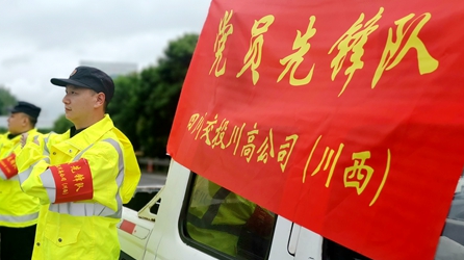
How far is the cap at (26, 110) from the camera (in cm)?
350.0
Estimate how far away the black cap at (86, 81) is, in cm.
205.0
